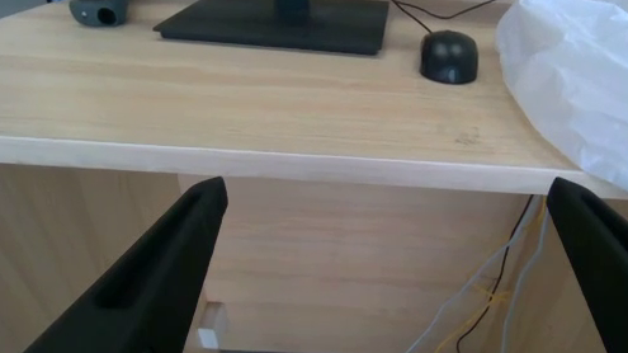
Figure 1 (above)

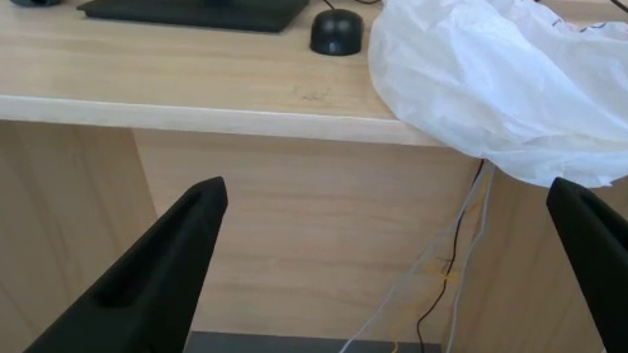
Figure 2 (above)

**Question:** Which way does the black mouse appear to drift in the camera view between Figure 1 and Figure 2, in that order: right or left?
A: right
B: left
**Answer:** B

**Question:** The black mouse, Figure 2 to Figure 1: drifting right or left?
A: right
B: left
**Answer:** A

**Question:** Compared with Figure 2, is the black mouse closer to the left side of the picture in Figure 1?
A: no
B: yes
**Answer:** A

